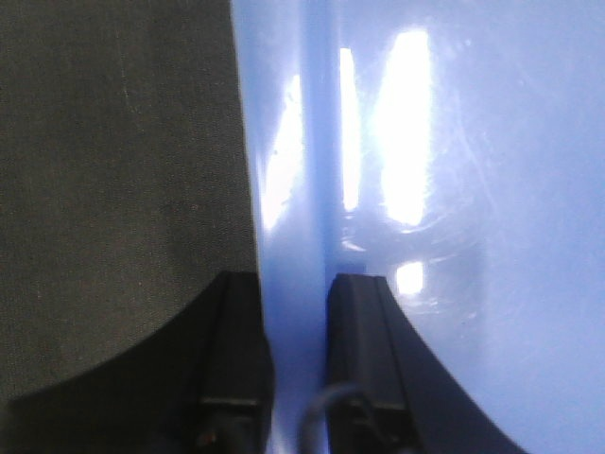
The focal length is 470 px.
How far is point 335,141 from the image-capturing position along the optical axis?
0.429ft

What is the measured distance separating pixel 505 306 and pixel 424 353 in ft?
0.23

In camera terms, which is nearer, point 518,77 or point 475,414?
point 475,414

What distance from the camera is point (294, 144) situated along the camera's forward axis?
0.10 metres

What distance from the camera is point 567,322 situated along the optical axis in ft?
0.46

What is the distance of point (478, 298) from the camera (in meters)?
0.14

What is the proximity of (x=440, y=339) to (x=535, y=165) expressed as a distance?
58mm

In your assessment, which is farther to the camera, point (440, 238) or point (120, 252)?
point (120, 252)

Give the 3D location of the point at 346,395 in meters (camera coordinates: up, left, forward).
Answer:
(-0.030, -0.009, 0.075)

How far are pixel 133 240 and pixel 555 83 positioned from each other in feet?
0.75

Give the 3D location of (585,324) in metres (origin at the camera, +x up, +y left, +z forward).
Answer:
(-0.035, -0.087, 0.139)

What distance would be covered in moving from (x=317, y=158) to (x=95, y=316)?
20.9 centimetres

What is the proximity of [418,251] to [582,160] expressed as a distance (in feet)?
0.17

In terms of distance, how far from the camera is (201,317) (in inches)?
3.41

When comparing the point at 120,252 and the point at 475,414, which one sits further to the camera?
the point at 120,252

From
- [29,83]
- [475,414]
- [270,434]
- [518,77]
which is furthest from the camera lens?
[29,83]

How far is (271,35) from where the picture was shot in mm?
99

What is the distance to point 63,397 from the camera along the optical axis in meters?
0.06

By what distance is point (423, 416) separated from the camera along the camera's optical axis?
0.06m

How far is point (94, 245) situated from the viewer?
10.88 inches

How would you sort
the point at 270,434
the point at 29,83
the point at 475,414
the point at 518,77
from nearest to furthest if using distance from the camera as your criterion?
1. the point at 475,414
2. the point at 270,434
3. the point at 518,77
4. the point at 29,83

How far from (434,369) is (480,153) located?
0.236ft

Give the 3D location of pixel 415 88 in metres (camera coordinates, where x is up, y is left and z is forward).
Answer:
(0.032, -0.033, 0.126)
